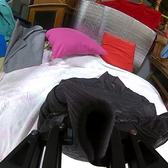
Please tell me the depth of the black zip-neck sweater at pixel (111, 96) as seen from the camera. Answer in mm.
371 mm

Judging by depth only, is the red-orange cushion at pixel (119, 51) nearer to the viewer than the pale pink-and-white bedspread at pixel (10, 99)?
nope

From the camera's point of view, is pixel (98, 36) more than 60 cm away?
yep

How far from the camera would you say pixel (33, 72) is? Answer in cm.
43.5 cm

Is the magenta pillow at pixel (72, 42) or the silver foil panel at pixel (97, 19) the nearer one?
the magenta pillow

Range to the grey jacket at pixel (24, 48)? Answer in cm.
44.8 cm

